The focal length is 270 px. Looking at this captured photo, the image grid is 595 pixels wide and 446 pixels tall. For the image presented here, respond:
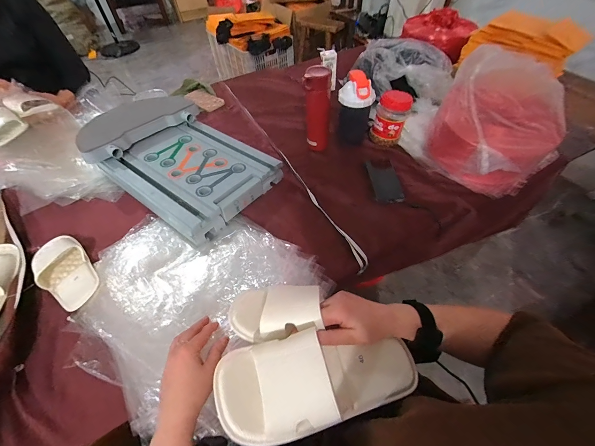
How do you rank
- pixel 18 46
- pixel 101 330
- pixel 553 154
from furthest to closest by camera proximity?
1. pixel 18 46
2. pixel 553 154
3. pixel 101 330

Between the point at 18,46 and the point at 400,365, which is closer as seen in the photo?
the point at 400,365

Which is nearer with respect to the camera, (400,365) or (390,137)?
(400,365)

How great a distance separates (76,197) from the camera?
74.6cm

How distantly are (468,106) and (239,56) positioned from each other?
2.370 metres

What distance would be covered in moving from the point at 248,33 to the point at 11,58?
1903 mm

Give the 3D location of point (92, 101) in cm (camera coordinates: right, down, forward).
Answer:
(-74.2, -43.8, 96.4)

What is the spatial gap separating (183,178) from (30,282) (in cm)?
38.7

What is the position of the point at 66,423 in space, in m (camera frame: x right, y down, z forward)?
(-0.373, 0.324, 0.431)

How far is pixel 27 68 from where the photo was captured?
1014 mm

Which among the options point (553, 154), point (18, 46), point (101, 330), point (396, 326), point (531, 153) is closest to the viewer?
point (396, 326)

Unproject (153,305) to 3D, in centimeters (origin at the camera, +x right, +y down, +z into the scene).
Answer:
(-27.3, 15.5, 50.4)

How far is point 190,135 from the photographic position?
81.8 centimetres

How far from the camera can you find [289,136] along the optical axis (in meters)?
0.870

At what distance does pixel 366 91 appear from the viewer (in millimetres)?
717

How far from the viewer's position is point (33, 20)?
990 mm

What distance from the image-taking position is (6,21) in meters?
0.939

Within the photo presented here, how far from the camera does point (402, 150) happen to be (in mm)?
867

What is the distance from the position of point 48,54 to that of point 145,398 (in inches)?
52.84

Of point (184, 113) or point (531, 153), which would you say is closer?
point (531, 153)

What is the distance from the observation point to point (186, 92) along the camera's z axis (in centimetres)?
113.4

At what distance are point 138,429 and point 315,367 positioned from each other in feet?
1.033

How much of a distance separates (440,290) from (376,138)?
2.944ft
